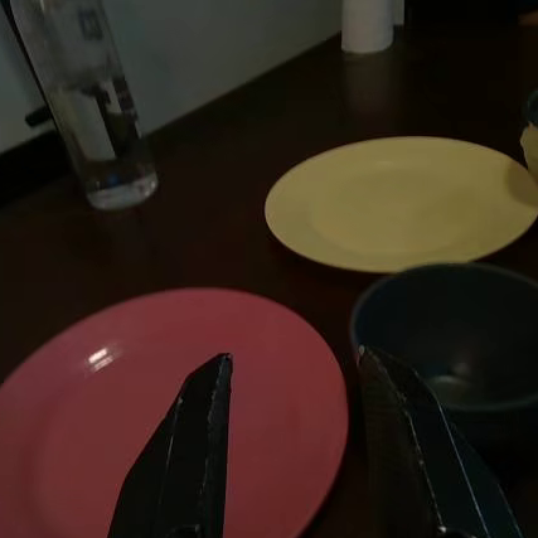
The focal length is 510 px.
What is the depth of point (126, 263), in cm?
40.8
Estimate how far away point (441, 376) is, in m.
0.260
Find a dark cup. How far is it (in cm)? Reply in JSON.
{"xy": [490, 339], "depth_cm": 25.0}
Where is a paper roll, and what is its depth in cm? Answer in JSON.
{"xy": [367, 22], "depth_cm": 73.0}
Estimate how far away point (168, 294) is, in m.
0.337
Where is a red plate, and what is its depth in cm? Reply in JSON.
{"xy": [53, 446], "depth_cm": 27.1}
